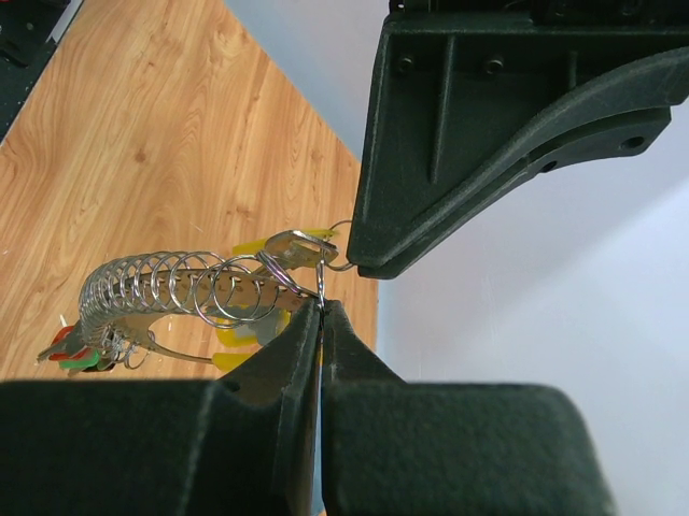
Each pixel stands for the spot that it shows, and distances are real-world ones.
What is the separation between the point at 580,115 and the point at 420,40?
0.186 feet

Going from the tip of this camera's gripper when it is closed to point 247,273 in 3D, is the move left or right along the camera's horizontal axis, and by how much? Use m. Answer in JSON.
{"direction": "left", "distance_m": 0.025}

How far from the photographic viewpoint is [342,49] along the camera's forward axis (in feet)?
2.624

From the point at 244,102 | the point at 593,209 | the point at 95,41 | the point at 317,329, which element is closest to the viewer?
the point at 317,329

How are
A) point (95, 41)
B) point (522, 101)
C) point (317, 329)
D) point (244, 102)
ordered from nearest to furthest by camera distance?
point (317, 329) → point (522, 101) → point (95, 41) → point (244, 102)

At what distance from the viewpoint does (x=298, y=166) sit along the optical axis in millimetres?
771

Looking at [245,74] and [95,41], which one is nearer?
[95,41]

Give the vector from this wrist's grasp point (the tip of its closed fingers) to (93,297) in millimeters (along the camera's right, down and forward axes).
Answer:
(-88, -4, 9)

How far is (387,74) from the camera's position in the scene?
146 millimetres

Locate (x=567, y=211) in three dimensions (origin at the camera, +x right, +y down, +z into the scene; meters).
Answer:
(0.449, -0.088, 0.824)

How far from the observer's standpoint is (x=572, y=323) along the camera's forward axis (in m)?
0.737

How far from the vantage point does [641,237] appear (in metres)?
0.736

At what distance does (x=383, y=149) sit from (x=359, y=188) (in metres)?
0.016

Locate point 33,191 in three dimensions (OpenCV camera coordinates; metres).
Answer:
(-0.281, -0.058, 0.380)

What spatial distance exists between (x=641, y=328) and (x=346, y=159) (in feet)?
2.102

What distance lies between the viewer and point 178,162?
1.738ft

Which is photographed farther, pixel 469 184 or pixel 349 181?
pixel 349 181

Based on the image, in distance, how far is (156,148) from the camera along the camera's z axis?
506mm

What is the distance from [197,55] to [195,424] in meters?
0.669

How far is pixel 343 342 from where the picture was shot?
0.333 ft

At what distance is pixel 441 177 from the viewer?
0.446 feet

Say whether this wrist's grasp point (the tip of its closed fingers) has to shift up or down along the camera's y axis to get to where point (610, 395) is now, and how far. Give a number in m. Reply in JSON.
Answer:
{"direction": "down", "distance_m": 0.204}

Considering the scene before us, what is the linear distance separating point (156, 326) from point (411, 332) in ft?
1.850

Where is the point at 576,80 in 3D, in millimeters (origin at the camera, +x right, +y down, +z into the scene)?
(76, -57, 134)

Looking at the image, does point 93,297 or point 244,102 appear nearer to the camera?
point 93,297

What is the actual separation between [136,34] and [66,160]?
205 millimetres

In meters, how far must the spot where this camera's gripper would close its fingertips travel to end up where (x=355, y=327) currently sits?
0.700
